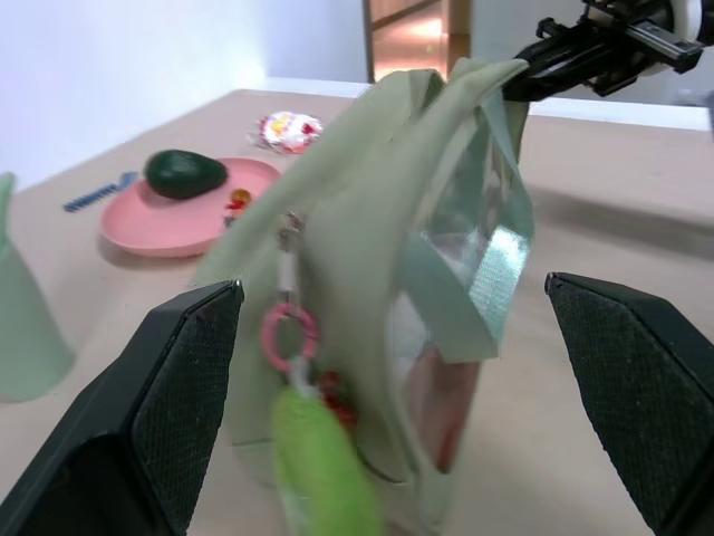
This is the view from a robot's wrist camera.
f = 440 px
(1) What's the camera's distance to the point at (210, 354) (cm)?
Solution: Roughly 8.2 centimetres.
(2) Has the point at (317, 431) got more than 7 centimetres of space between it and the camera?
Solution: Yes.
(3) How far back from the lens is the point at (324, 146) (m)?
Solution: Roughly 0.180 metres.
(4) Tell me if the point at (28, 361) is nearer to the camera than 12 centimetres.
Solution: No.
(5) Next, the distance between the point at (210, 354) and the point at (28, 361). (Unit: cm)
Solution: Roughly 29.1 centimetres.
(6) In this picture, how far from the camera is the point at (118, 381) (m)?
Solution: Roughly 0.063 metres.
